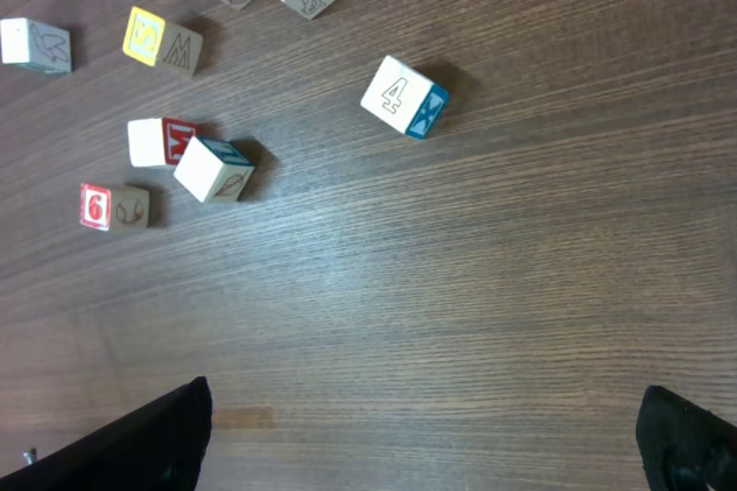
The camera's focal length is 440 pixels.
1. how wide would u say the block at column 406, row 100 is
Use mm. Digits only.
40
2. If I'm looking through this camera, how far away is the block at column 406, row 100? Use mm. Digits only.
226
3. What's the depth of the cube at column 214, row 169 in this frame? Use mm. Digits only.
269
